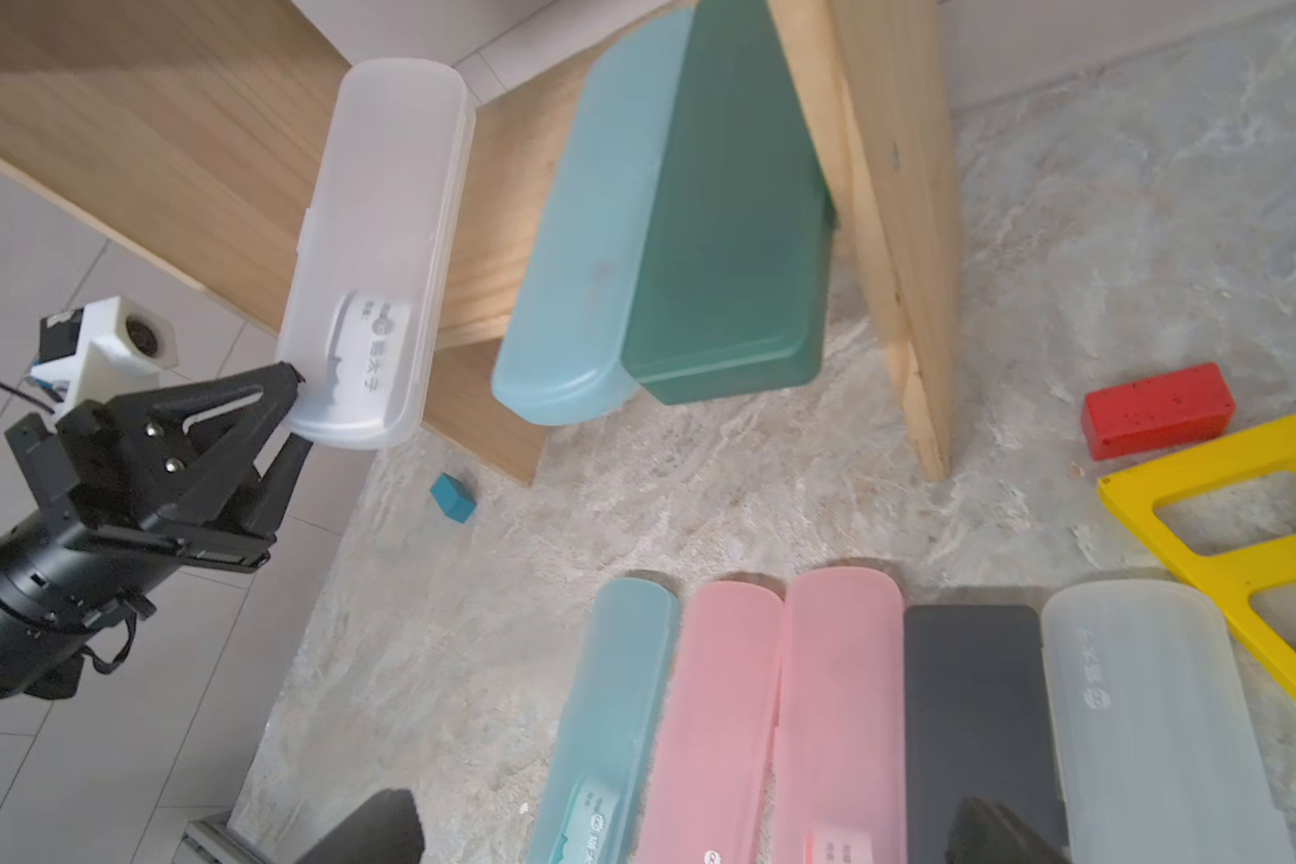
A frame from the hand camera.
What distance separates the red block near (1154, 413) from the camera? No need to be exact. It's about 30 cm away.
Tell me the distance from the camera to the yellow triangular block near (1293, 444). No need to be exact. I'd say 28 cm.
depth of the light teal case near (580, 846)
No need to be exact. I'd say 40 cm.
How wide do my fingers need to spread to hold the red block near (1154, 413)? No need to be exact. I'd estimate 4 cm.
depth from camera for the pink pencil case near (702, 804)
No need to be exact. Somewhere near 37 cm.
